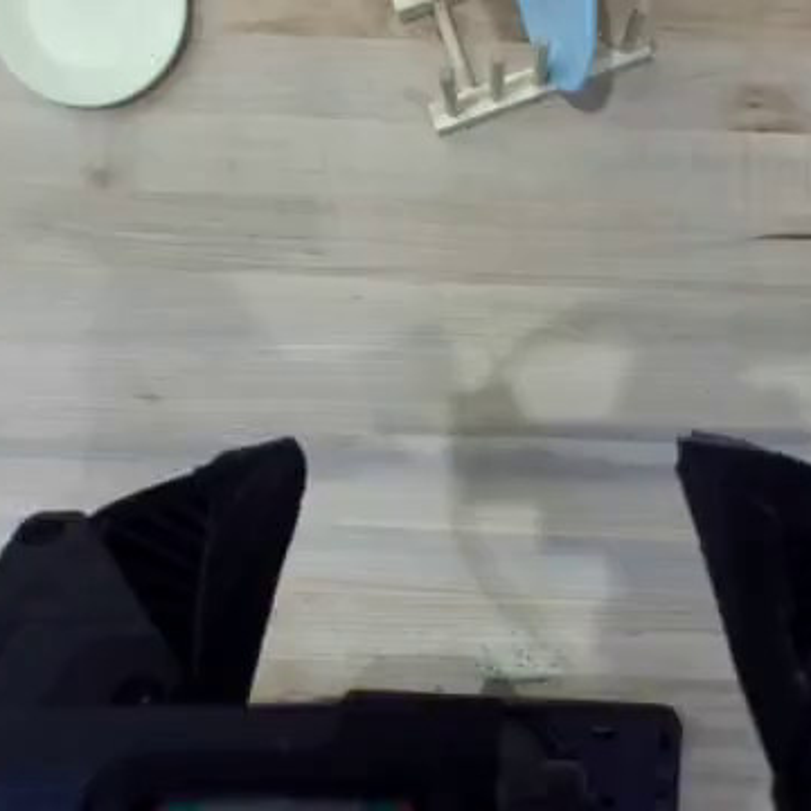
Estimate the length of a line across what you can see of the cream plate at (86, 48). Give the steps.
Physical size: about 10.2 cm
Edges: (1, 54), (176, 54)
Size in pixels = 176 - 1 = 175 px
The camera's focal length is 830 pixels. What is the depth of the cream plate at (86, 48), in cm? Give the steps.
Depth = focal length * physical size / size in pixels = 830 * 10.2 / 175 = 48.4 cm
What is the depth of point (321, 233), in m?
0.477
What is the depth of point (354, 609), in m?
0.487
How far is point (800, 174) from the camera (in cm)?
46.9
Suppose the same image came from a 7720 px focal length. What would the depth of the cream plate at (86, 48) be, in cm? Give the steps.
Depth = focal length * physical size / size in pixels = 7720 * 10.2 / 175 = 450.0 cm
